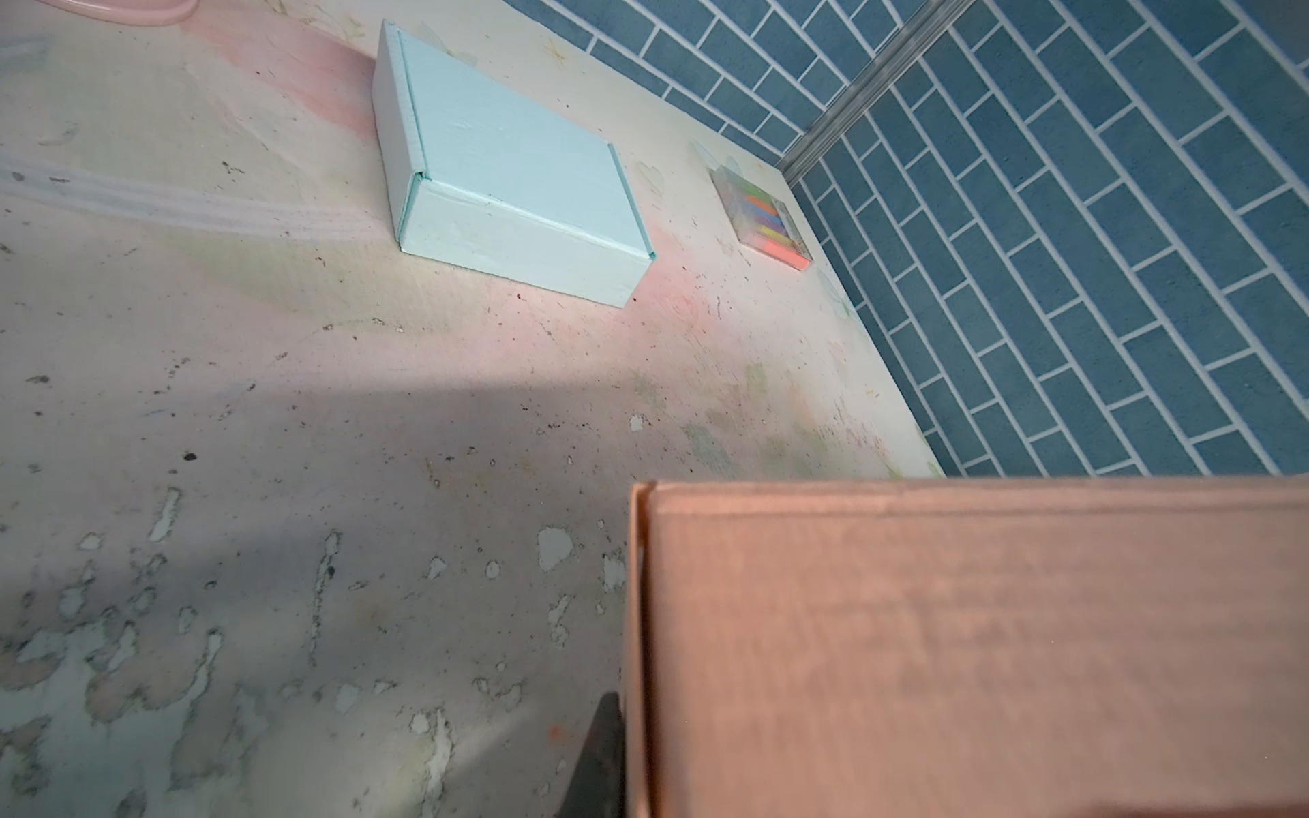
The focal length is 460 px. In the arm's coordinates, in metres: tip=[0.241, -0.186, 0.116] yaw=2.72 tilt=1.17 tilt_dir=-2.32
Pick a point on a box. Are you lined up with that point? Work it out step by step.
Box: pixel (506, 185)
Going straight down, the gripper lands at: (451, 743)
Error right in the picture ≈ -0.038 m (measured in the arm's xy plane; from this camera angle, the point appears right of the landing spot)
Error up in the picture ≈ 0.235 m
Picture right, in the arm's axes = (cos(yaw), sin(yaw)) = (cos(2.72), sin(2.72)) = (-0.912, 0.409)
Picture up, in the arm's axes = (-sin(yaw), cos(yaw)) = (-0.409, -0.912)
Move = error right × picture right + error up × picture up = -0.038 × (-0.912, 0.409) + 0.235 × (-0.409, -0.912) = (-0.061, -0.230) m
Target = tip + move = (0.241, -0.186) + (-0.061, -0.230) = (0.180, -0.416) m
Length of the move = √((-0.061)² + (-0.230)²) = 0.238 m
Lined up (within 0.02 m)? 0.238 ≥ 0.02, so no
